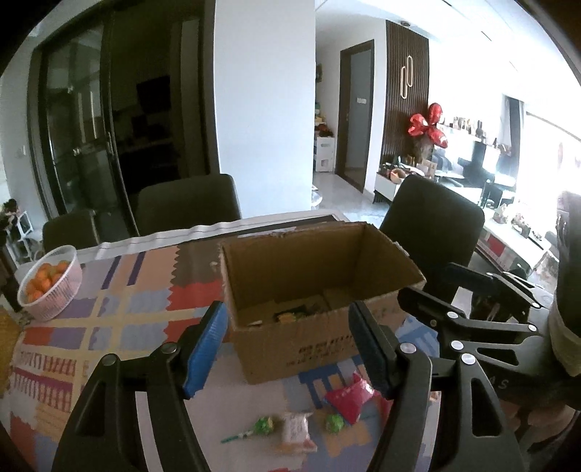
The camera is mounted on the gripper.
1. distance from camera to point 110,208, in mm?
1283mm
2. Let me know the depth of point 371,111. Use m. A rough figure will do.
2.17m
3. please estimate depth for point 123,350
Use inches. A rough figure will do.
11in
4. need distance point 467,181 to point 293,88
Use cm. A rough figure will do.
305cm
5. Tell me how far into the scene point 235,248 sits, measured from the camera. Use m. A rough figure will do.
0.30m
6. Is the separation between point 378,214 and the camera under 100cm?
no
